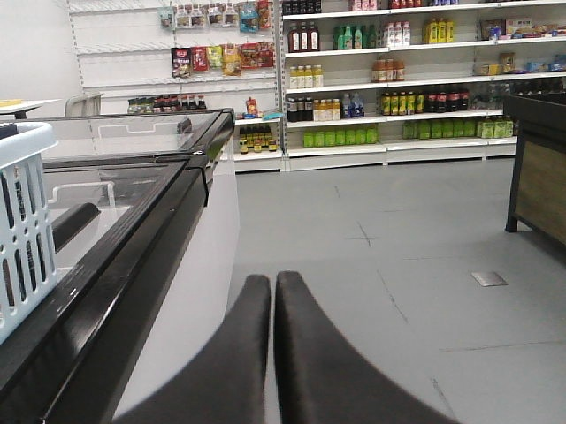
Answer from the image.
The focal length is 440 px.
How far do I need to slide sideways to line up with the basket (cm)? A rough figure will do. For the fingers to line up with the basket, the hand should shift 20 cm to the left.
